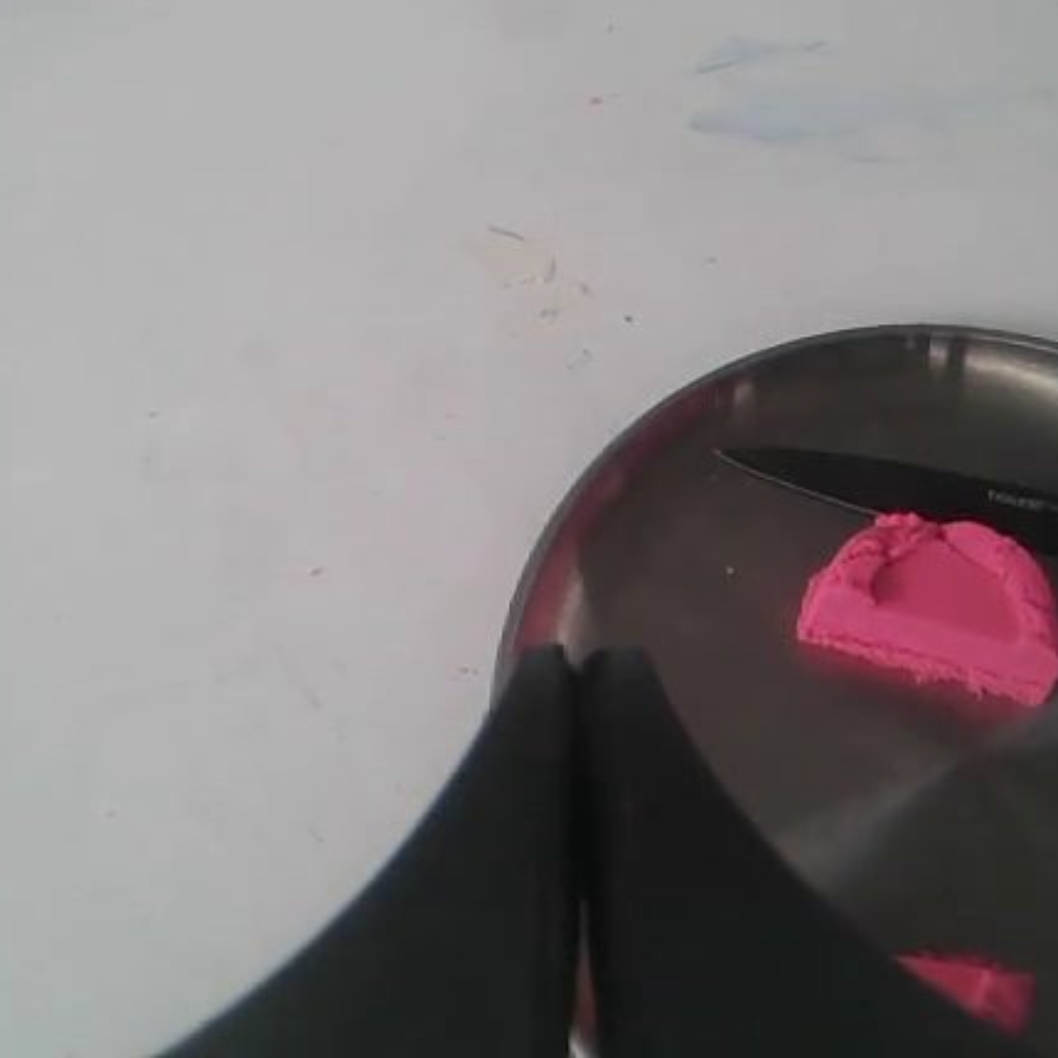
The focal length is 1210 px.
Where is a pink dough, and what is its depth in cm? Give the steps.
Location: (926, 601)
Edges: (922, 682), (956, 524)
Apparent size = √((956 - 922)² + (682 - 524)²) = 162 px
Physical size ≈ 4.7 cm
Distance from the camera = focal length · physical size / apparent size = 1210 · 4.7 / 162 = 35.1 cm
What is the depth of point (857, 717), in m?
0.33
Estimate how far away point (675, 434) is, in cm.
37.8
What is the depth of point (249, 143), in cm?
47.7
